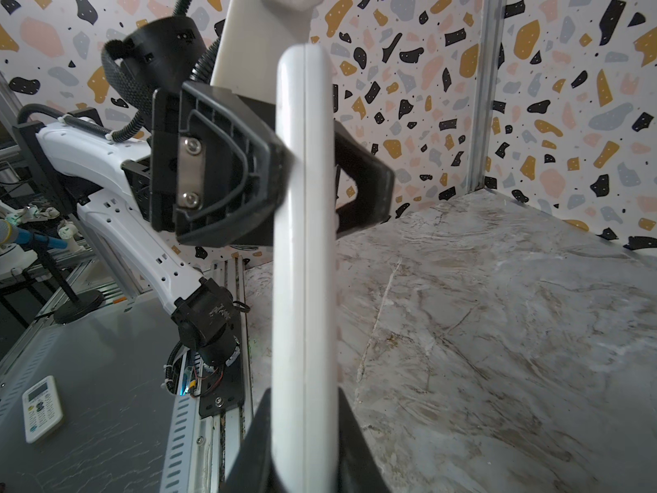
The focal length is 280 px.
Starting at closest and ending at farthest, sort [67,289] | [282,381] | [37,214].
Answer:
[282,381]
[67,289]
[37,214]

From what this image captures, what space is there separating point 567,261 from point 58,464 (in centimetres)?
91.2

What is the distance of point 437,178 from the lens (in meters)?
0.851

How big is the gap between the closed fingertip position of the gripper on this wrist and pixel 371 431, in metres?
0.336

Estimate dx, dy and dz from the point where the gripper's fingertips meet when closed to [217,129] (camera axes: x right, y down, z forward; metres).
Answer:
(-0.031, -0.090, 0.003)

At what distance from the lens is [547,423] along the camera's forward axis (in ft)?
1.179

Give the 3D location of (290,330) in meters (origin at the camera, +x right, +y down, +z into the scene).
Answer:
(-0.010, 0.020, 0.069)

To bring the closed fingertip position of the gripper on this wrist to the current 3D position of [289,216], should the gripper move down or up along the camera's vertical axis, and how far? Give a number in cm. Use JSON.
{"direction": "up", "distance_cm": 5.7}

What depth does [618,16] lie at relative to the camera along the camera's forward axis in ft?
1.662

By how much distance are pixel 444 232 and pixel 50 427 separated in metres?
0.840

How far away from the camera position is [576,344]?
0.433 m

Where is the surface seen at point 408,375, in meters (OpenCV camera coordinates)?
(0.116, 0.179, 0.427)

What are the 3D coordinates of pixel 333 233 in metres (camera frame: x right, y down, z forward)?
(0.001, -0.003, 0.077)

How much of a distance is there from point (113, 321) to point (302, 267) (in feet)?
2.525

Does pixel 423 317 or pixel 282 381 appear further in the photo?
pixel 423 317

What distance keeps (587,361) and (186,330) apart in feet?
1.842

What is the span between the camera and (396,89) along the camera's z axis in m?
0.702

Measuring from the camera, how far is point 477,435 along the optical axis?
35.7 cm

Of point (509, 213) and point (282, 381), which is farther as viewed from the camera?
point (509, 213)

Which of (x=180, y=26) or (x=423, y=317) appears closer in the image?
(x=180, y=26)

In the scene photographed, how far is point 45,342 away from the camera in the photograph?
603 millimetres

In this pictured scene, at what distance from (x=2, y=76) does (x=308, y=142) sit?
29.75 inches

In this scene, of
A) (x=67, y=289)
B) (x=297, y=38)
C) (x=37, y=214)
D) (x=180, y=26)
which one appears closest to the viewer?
(x=297, y=38)

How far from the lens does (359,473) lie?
0.204 feet

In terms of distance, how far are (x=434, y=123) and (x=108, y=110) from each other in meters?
0.777

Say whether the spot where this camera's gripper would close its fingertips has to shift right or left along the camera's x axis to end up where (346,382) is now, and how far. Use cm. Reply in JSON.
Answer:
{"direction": "right", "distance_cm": 3.6}

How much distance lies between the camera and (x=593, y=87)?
22.26 inches
